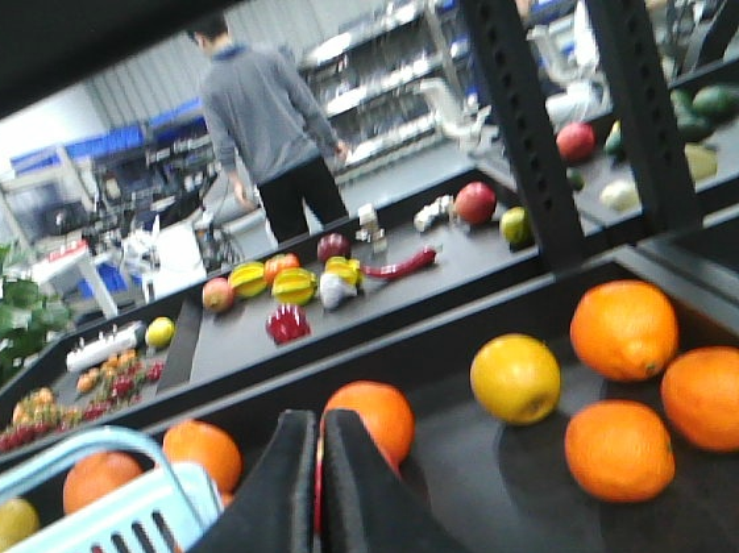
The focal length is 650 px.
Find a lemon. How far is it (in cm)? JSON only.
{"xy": [514, 377], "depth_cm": 60.8}
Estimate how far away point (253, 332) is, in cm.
128.3
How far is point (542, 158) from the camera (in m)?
0.742
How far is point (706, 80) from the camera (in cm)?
137.4
